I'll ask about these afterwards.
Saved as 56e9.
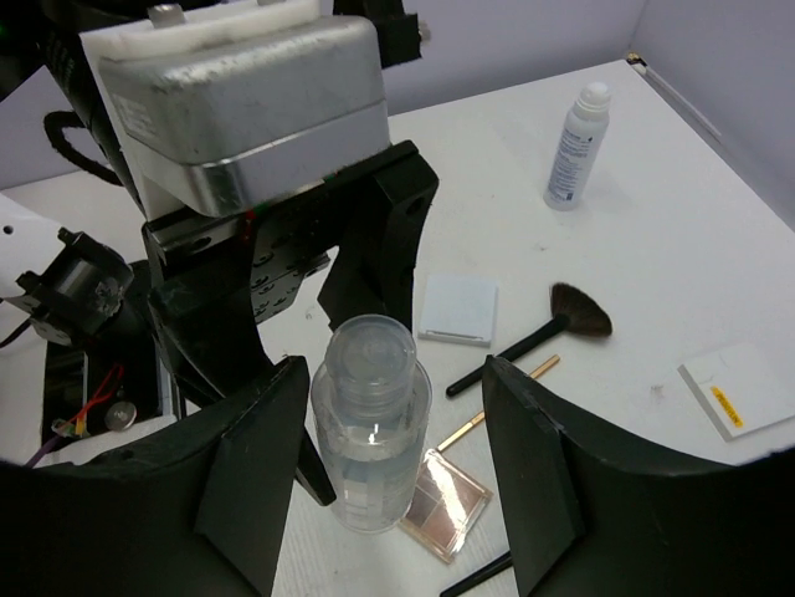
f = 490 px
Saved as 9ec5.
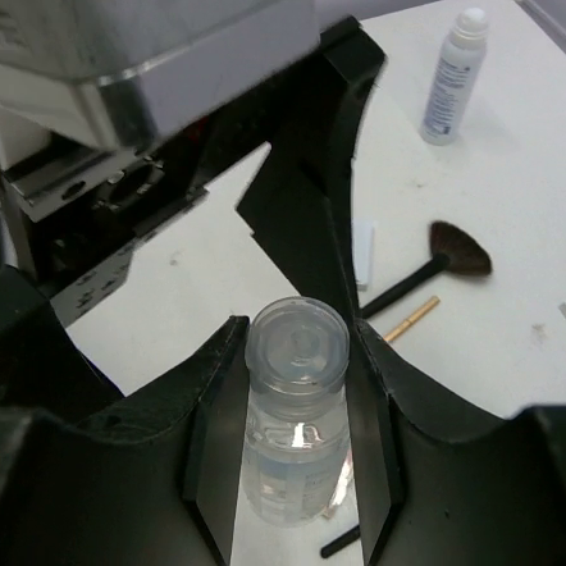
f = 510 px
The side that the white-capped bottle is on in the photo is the right.
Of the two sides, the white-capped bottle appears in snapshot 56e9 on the right.
